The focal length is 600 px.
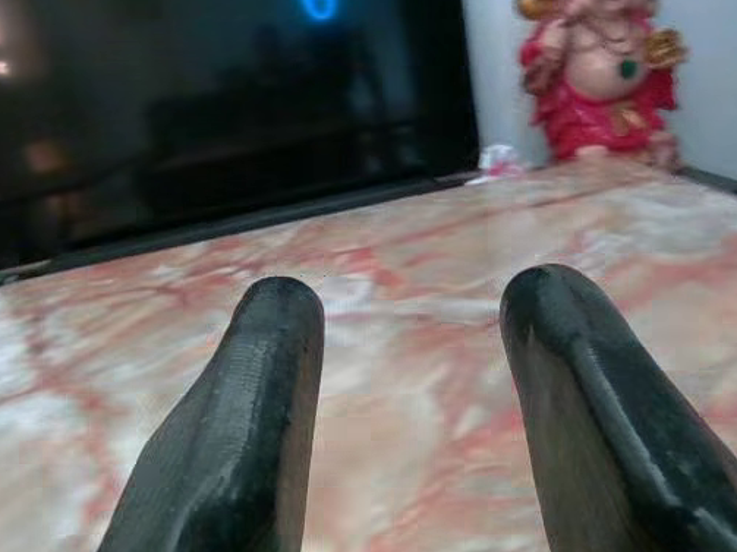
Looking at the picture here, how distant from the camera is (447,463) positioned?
0.309 metres

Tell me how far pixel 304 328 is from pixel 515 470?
0.786 feet

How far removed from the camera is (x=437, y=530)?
0.884 ft

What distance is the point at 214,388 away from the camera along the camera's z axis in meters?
0.069

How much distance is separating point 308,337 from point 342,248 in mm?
579

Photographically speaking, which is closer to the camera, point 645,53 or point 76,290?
point 76,290

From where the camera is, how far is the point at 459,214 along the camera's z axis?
2.342 ft

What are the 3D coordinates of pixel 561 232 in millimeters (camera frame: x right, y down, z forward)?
(190, -43, 576)

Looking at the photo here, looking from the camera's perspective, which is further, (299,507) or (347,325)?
(347,325)

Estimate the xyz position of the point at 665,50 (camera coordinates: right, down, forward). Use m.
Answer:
(0.560, -0.425, 1.092)

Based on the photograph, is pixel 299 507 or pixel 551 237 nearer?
pixel 299 507

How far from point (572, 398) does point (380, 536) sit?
0.749ft

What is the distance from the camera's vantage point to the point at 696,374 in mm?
339

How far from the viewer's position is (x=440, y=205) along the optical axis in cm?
76.8

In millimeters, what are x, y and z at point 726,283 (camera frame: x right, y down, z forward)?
(263, 5, 427)

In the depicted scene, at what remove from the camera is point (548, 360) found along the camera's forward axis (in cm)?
8.2

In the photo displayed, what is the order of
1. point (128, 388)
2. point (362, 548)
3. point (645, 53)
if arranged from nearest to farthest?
point (362, 548) → point (128, 388) → point (645, 53)

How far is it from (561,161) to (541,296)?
1174 mm

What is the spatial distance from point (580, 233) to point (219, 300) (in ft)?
1.178

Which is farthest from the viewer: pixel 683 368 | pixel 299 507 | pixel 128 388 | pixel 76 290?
pixel 76 290

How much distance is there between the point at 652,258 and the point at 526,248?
4.45 inches

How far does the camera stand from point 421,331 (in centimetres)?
44.6

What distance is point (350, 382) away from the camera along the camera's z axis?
39.8 cm
